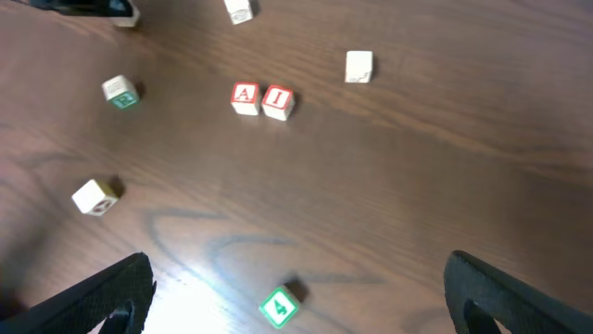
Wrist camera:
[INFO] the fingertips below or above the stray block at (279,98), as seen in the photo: below
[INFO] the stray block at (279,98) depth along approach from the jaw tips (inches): 12
